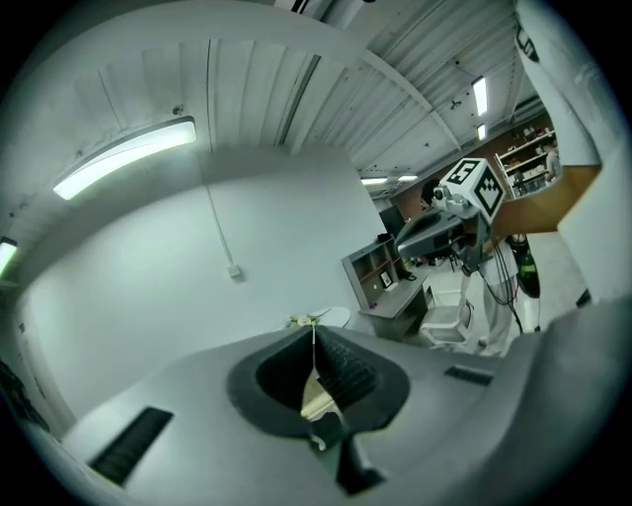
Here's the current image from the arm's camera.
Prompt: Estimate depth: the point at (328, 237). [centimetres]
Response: The camera is 159.9 cm from the point at (328, 237).

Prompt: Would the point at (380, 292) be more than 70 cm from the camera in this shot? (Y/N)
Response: Y

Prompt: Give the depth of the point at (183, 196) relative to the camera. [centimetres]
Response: Looks like 101.8 cm.

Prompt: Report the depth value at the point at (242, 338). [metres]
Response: 1.030 m from the camera.

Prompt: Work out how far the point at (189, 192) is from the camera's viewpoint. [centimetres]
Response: 104.7 cm, roughly.

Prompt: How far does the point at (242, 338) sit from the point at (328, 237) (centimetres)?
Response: Somewhere around 125.4 cm.

